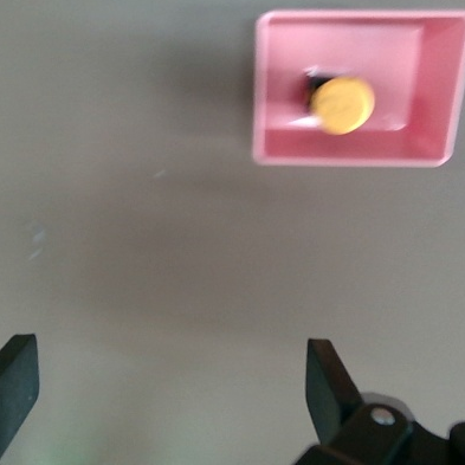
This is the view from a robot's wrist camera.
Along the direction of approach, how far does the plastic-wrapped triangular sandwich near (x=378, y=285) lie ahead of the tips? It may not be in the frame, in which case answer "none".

none

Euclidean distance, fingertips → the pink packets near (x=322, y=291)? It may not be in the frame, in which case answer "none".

none

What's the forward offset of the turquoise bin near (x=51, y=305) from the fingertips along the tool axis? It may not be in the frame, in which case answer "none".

none

